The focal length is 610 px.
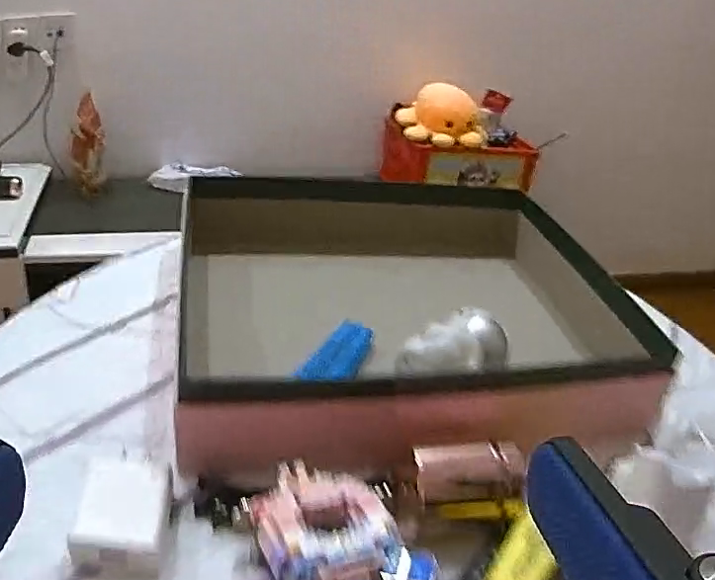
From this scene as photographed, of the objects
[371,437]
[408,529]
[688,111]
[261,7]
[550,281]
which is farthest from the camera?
[688,111]

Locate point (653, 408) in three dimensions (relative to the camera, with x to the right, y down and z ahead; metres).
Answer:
(0.182, 0.072, 0.336)

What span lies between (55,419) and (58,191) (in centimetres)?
109.2

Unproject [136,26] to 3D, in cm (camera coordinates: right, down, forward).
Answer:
(-46.3, -57.2, 116.5)

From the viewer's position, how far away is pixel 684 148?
1.81 metres

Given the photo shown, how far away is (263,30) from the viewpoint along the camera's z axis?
125.6 centimetres

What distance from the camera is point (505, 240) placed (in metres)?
0.51

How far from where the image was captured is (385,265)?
0.47 metres

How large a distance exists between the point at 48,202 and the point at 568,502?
1296 mm

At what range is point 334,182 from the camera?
0.47 meters

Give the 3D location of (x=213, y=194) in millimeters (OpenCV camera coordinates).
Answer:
(-107, -72, 444)

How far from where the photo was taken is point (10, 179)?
1.08 m

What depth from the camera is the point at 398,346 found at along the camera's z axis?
1.275 feet

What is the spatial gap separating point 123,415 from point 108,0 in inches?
44.76

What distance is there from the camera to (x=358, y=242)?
48.6cm

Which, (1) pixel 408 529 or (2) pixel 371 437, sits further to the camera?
(2) pixel 371 437

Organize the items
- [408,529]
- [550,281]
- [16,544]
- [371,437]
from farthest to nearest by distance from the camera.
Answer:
1. [550,281]
2. [371,437]
3. [408,529]
4. [16,544]

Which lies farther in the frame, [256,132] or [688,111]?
[688,111]

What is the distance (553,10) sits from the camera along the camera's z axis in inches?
56.31

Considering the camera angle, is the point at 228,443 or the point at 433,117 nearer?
the point at 228,443

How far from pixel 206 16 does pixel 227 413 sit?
1.17 m

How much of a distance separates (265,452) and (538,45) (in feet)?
4.87

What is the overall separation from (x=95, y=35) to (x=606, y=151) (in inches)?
56.91
